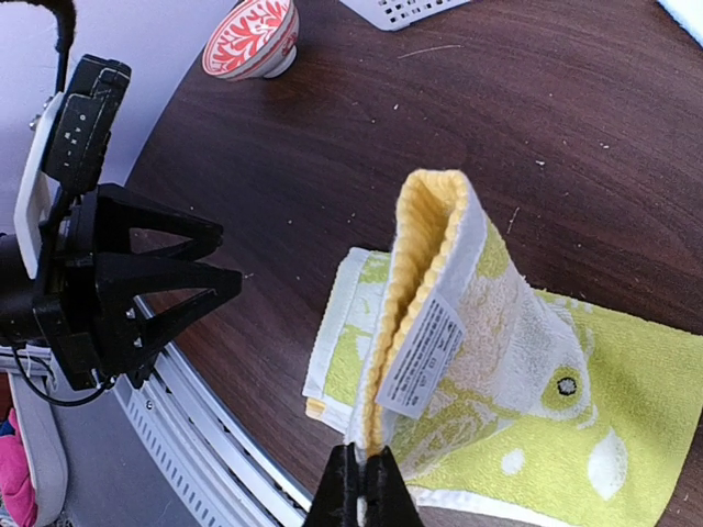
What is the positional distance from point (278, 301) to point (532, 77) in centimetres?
26.0

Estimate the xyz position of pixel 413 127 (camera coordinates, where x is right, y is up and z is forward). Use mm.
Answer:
(43, 101, 267)

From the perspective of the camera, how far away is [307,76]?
1.095ft

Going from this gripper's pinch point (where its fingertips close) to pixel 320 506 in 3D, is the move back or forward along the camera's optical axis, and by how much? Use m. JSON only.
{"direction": "back", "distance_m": 0.029}

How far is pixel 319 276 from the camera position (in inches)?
10.92

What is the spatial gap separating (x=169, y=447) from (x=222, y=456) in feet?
0.263

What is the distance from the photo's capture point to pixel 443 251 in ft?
0.290

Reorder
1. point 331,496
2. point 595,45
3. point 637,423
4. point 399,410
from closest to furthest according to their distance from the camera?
point 331,496 < point 399,410 < point 637,423 < point 595,45

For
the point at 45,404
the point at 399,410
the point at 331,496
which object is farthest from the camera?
the point at 45,404

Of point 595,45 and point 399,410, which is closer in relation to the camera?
point 399,410

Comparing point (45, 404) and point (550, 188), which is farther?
point (45, 404)

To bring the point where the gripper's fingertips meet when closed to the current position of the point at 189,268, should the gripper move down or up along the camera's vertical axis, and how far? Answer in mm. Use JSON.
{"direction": "up", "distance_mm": 51}

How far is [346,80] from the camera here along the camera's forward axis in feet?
1.012

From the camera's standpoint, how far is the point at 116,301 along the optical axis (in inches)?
5.32

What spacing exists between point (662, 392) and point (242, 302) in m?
0.314

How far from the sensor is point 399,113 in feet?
0.902

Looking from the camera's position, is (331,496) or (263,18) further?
(263,18)

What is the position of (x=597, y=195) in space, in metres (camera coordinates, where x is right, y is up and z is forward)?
(0.150, 0.041, 0.197)

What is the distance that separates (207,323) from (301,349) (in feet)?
0.365

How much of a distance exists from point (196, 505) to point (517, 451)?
0.979ft

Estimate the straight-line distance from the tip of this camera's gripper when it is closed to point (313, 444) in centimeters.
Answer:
17.9

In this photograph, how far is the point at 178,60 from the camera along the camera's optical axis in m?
0.471

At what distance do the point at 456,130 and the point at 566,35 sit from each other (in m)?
0.127

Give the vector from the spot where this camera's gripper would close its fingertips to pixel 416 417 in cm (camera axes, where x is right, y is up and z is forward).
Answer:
(1.6, 0.9, 0.8)

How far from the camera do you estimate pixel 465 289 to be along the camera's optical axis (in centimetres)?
9.8

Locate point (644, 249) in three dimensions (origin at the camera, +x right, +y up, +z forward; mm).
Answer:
(172, 7, 178)

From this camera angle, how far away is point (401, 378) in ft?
0.290
